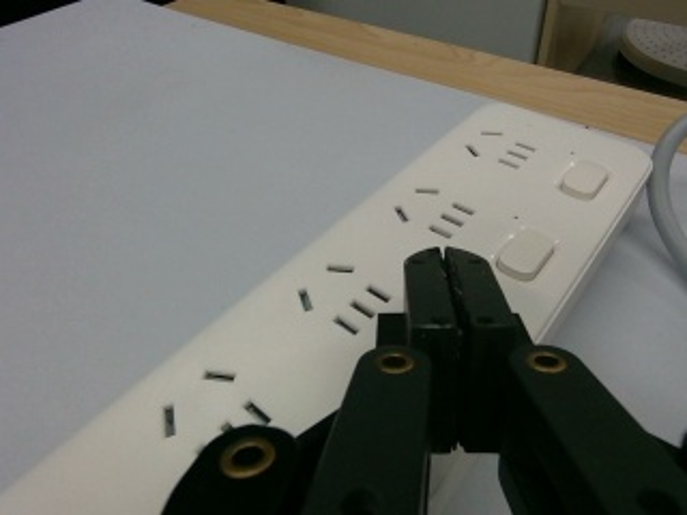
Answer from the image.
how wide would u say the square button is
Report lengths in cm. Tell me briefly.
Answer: The square button is roughly 1.2 cm across.
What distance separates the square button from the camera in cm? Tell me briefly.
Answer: The estimated depth of the square button from the camera is 12.9 cm.
